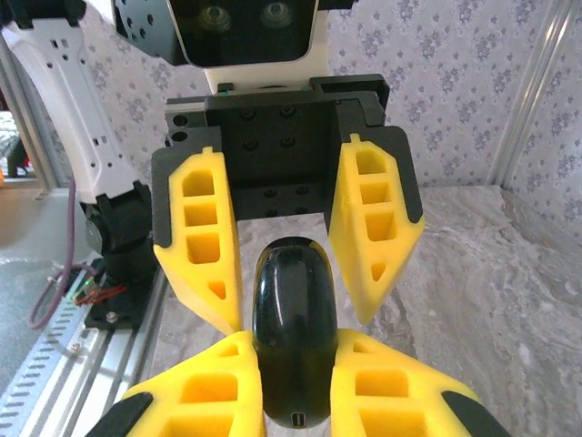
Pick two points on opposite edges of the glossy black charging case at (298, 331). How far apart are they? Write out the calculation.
Actual size ≈ 1.9 cm
Opposite edges: (253, 334), (337, 330)
Size in pixels = sqrt((337 - 253)^2 + (334 - 330)^2) = 84 px
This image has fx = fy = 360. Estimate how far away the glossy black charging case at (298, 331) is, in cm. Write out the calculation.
Depth = focal length * actual size / size in pixels = 360 * 1.9 / 84 = 8.1 cm
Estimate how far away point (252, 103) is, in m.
0.142
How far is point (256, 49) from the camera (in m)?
0.120
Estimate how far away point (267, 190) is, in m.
0.172
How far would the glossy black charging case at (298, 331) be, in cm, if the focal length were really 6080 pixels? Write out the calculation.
Depth = focal length * actual size / size in pixels = 6080 * 1.9 / 84 = 137.5 cm
